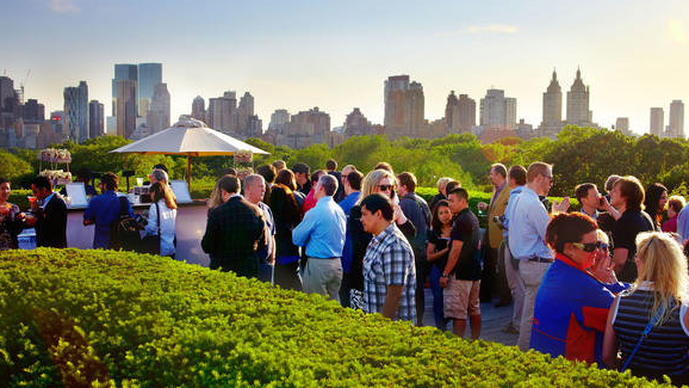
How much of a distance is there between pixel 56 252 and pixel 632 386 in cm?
535

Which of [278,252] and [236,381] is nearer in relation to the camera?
[236,381]

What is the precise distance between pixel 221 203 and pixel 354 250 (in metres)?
1.60

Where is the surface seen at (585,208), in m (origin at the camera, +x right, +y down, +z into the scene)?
(2.81, 0.17, 7.05)

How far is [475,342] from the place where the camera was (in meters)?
3.32

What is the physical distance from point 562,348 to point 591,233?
722 mm

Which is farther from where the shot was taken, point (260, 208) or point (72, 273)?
point (260, 208)

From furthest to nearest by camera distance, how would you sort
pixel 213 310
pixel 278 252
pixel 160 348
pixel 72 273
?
pixel 278 252 > pixel 72 273 > pixel 213 310 > pixel 160 348

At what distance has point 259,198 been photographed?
7.03m

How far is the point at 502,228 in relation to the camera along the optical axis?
8.48m

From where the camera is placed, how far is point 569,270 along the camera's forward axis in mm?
3703

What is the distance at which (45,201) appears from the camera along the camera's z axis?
27.6 ft

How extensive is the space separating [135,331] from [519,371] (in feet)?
7.11

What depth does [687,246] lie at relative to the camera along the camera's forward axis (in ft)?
12.6

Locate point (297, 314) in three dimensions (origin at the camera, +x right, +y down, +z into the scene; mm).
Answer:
(-291, 747, 3819)

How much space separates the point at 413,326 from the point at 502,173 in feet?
16.7

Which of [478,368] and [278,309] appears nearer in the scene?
[478,368]

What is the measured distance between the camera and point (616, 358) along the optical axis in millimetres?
3484

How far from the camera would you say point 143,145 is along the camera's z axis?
14780mm

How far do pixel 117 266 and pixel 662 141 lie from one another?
4203 centimetres

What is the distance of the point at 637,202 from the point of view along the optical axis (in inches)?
238

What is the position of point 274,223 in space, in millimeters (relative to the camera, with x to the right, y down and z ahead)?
(-903, 390, 8063)

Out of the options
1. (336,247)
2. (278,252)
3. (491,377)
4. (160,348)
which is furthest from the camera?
(278,252)
